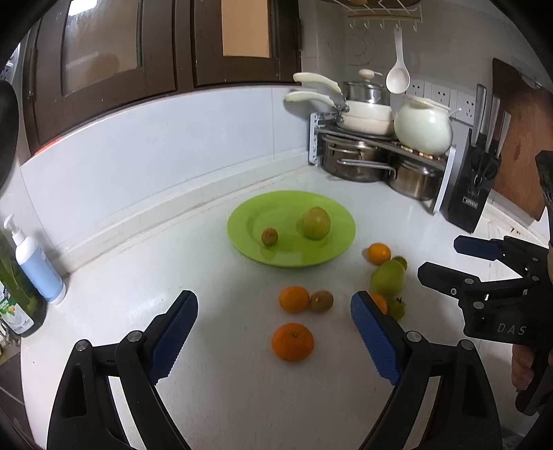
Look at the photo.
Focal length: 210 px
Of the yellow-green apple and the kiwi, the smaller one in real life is the kiwi.
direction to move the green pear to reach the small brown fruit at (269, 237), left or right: left
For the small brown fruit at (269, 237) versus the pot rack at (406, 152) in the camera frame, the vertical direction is down.
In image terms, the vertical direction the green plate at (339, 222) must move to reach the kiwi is down.
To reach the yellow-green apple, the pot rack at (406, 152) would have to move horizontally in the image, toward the left.
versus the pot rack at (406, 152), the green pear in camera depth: closer
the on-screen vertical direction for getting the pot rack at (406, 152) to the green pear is down
